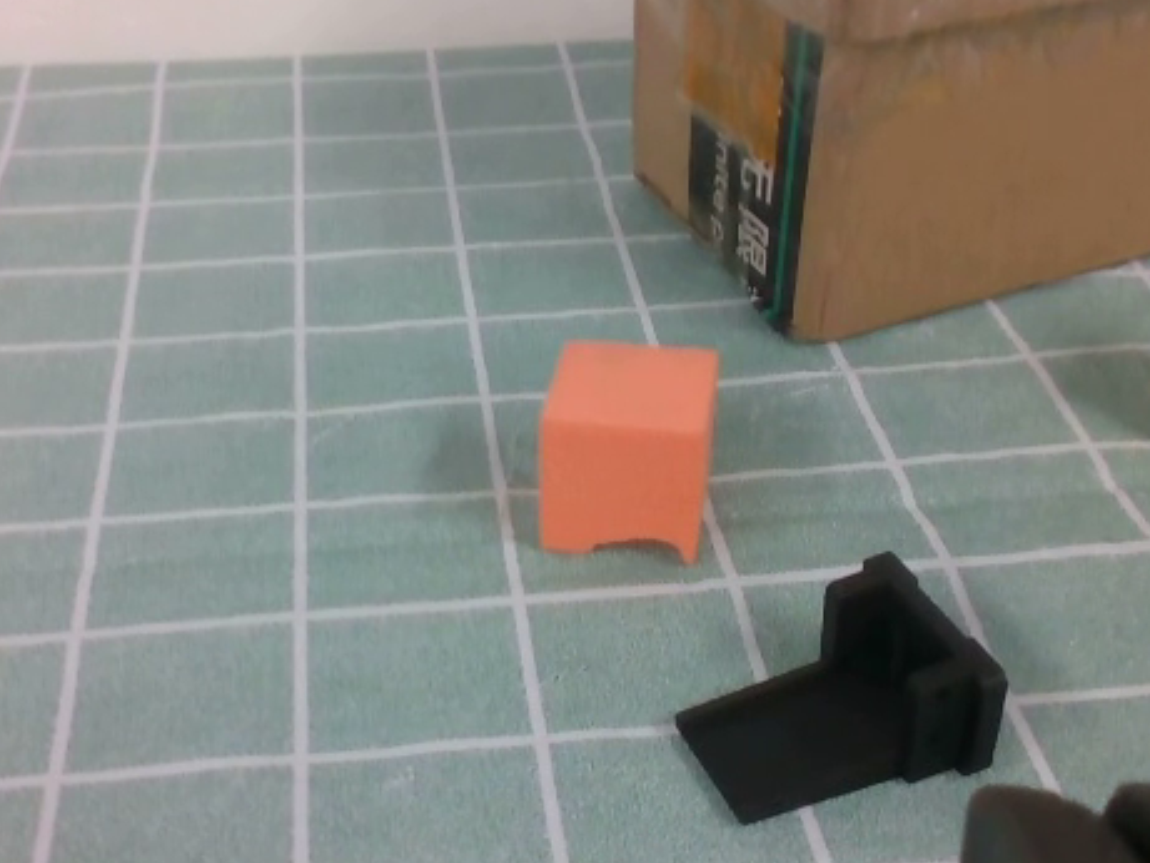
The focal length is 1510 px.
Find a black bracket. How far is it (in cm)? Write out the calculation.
Location: (846, 687)
Edges: (738, 820), (960, 631)
Apparent span = sqrt((960 - 738)**2 + (820 - 631)**2) = 292 px
Real span ~ 5.5 cm
Distance from the camera = focal length * real span / apparent span = 1510 * 5.5 / 292 = 28.4 cm
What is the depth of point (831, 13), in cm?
34.7
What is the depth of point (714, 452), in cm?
37.7
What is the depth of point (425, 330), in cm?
42.4
